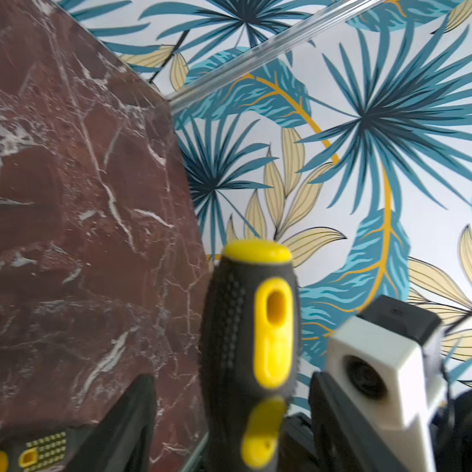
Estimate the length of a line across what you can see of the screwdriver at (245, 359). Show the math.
True size ≈ 2.4 cm
Edges: (199, 359), (300, 359)
Size in pixels = 300 - 199 = 101 px
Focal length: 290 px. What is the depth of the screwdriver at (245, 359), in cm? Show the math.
Depth = focal length * true size / size in pixels = 290 * 2.4 / 101 = 6.9 cm
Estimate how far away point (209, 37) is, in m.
0.688
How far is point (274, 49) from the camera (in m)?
0.756
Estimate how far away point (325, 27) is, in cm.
72.7
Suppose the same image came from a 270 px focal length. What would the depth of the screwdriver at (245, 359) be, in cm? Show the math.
Depth = focal length * true size / size in pixels = 270 * 2.4 / 101 = 6.4 cm
